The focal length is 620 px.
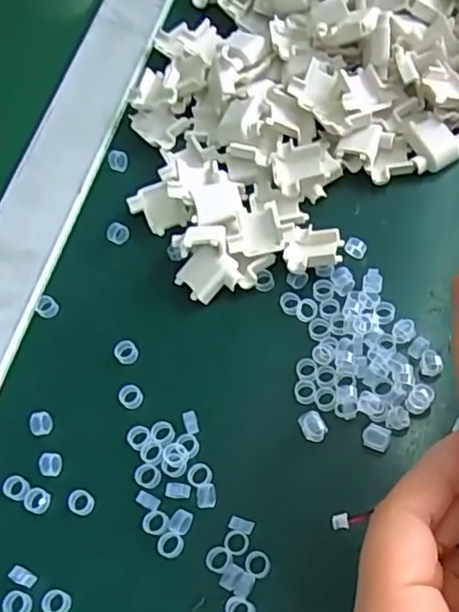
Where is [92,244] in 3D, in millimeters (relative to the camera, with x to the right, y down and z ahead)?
(-62, -27, 313)

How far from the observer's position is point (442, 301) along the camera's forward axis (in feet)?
0.864

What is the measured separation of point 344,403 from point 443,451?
78mm

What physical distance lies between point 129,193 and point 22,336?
84 millimetres

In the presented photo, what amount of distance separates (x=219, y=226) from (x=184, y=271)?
0.089 ft

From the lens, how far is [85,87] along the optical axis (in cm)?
37.7

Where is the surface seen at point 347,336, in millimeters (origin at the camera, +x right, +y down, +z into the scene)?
(50, 13, 258)

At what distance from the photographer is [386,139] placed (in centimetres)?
30.5

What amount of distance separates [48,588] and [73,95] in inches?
10.10

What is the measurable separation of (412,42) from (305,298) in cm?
14.6

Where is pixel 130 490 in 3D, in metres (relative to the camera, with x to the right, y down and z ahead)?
(-0.038, 0.072, 0.243)

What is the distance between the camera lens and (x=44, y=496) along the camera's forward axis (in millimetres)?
249

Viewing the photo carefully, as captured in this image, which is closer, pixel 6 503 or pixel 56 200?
pixel 6 503

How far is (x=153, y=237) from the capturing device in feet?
1.017

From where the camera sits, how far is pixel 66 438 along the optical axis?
0.261 metres

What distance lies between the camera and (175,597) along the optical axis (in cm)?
21.9

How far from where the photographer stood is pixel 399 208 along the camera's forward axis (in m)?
0.293

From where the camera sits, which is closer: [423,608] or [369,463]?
[423,608]

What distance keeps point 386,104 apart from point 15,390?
215 mm

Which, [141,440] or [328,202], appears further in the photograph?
[328,202]

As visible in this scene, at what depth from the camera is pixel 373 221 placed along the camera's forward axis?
0.958ft

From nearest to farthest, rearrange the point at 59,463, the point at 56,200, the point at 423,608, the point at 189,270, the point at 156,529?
1. the point at 423,608
2. the point at 156,529
3. the point at 59,463
4. the point at 189,270
5. the point at 56,200

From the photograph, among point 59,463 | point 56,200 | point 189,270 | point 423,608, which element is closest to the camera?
point 423,608
